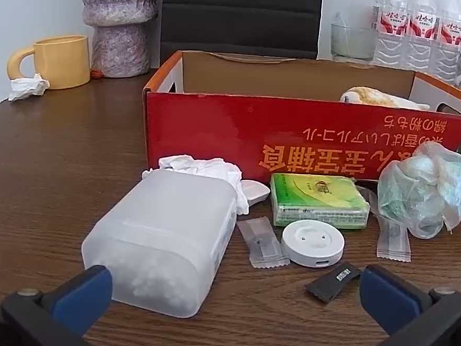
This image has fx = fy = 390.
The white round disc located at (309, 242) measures 40 millimetres across.
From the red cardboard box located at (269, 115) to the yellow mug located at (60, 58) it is 430 millimetres.
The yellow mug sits 553 millimetres from the camera.
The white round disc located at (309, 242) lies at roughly 240 millimetres from the camera.
